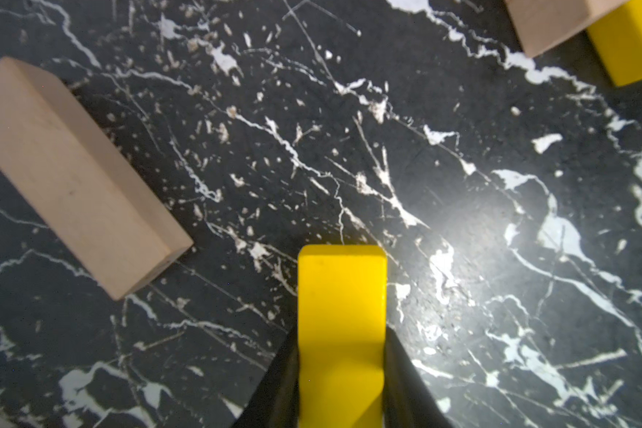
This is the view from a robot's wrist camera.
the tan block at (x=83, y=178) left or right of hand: Left
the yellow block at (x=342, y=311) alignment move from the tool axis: Left 0.000 meters; up 0.024 meters
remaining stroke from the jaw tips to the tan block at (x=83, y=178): 0.009 meters
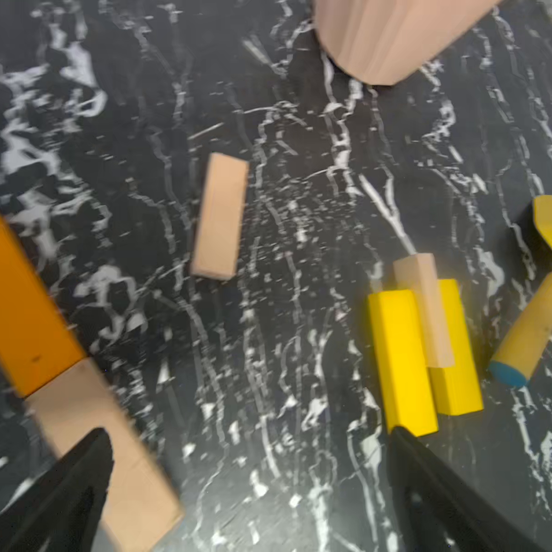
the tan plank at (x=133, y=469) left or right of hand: Left
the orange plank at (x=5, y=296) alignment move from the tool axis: Left 0.120 meters; up 0.008 meters
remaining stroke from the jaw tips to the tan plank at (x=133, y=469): 0.031 meters
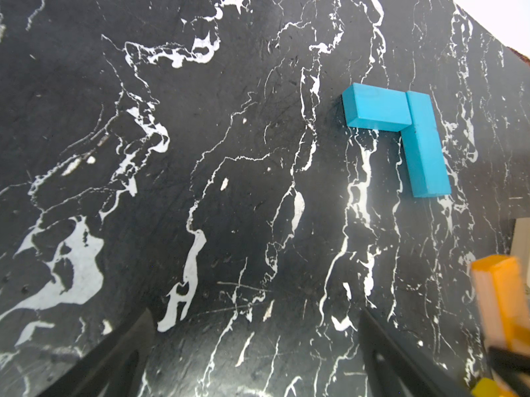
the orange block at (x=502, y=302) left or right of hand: Right
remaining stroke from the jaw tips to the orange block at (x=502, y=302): 0.034 meters
